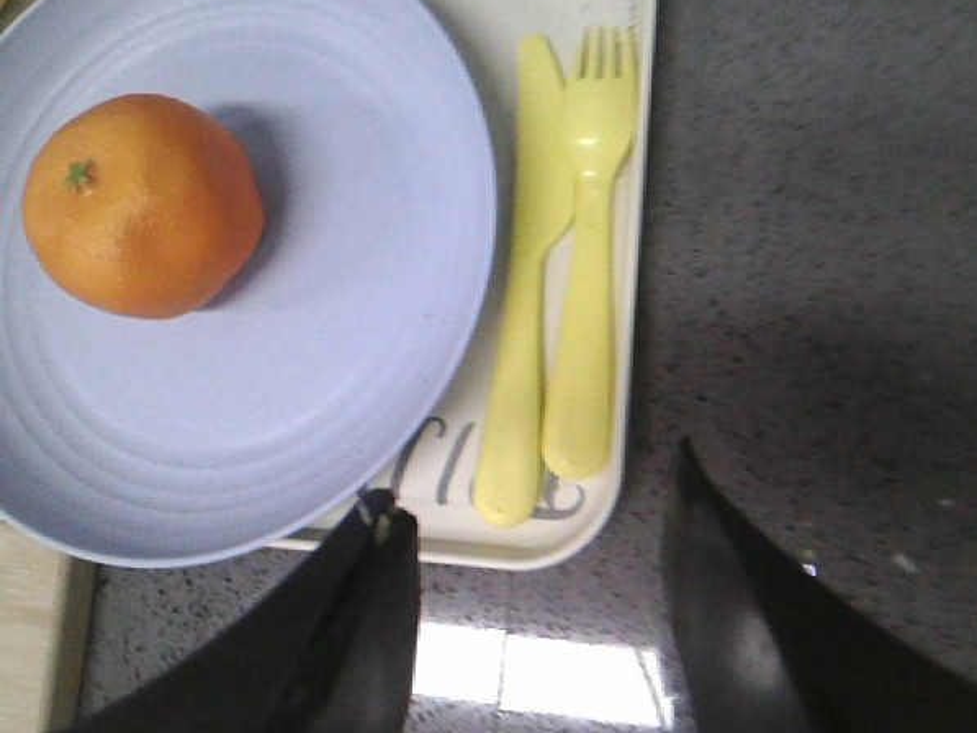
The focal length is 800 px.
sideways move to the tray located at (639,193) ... right by 3.6 centimetres
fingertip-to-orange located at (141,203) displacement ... left by 11.7 centimetres, up by 1.9 centimetres, forward by 14.1 centimetres
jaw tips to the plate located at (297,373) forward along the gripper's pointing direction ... 16.8 centimetres
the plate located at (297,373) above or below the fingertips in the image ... above
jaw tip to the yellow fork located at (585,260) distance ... 16.5 centimetres
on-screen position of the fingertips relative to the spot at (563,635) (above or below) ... above
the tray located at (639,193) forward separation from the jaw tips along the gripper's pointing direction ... 16.9 centimetres
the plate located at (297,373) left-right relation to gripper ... left
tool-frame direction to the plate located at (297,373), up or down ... down
